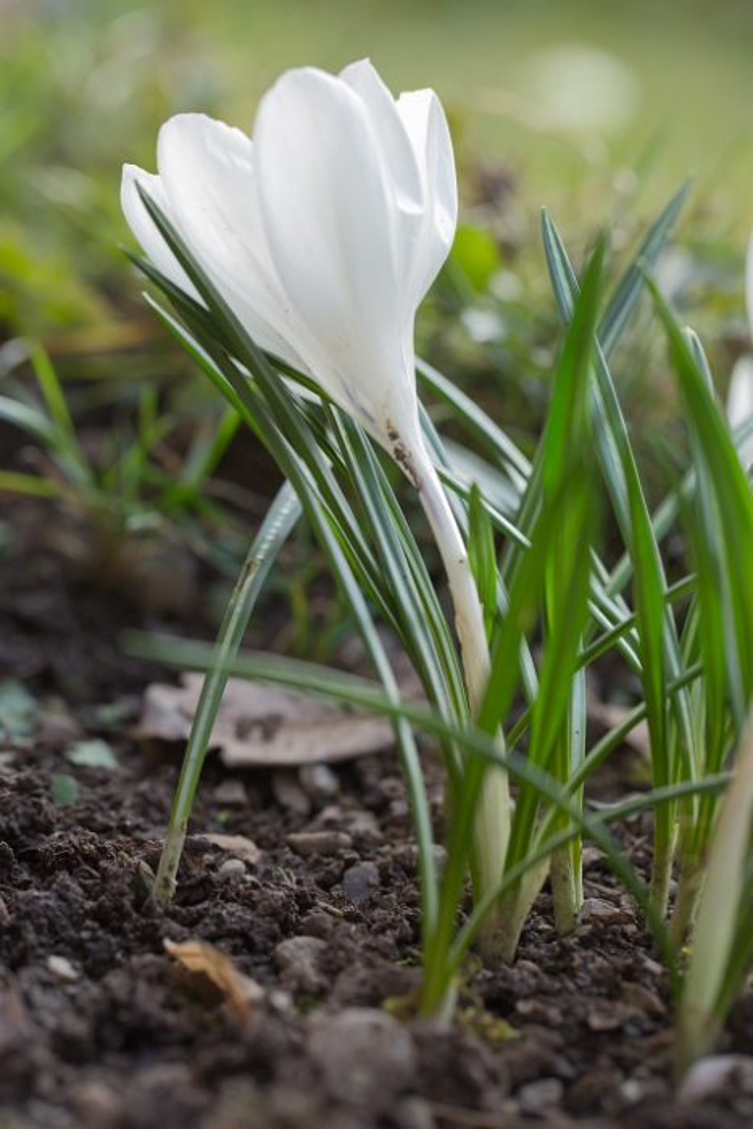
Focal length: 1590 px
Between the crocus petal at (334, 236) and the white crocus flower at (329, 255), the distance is 0.1 inches.
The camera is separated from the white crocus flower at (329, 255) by 7.3 inches.
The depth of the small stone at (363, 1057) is 6.6 inches.
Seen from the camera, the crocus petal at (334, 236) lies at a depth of 7.3 inches.
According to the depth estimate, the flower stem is 7.8 inches from the camera.
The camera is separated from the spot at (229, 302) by 7.8 inches.
